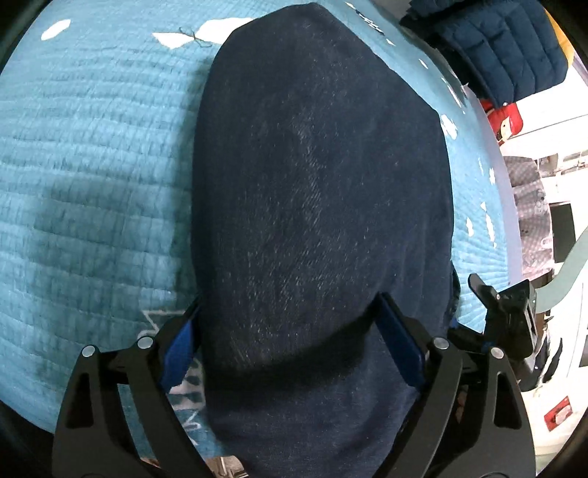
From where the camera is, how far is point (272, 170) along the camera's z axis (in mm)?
96

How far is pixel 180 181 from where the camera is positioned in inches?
4.60

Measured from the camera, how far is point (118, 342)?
0.275 feet

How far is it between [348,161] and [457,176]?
1.286ft

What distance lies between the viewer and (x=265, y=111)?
0.315 feet

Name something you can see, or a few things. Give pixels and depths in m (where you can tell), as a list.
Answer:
- dark navy garment (316, 184): 0.105 m
- teal quilted bedspread (92, 166)
- navy puffer jacket (506, 47)

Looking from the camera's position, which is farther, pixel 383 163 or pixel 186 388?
pixel 383 163

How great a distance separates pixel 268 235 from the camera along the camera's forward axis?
0.316 feet

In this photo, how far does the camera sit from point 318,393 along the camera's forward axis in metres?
0.105

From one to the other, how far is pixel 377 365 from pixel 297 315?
7.9 cm

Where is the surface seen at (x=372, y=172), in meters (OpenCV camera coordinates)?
(0.047, -0.039, 0.128)

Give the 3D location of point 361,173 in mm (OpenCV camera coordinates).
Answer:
(38, -36, 122)

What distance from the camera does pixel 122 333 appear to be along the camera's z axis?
3.40 inches

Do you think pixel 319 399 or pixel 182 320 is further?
pixel 319 399

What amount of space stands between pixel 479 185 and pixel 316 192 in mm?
635

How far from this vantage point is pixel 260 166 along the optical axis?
9.5cm

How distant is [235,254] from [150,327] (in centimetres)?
6.7

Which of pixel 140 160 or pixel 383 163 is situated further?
pixel 383 163
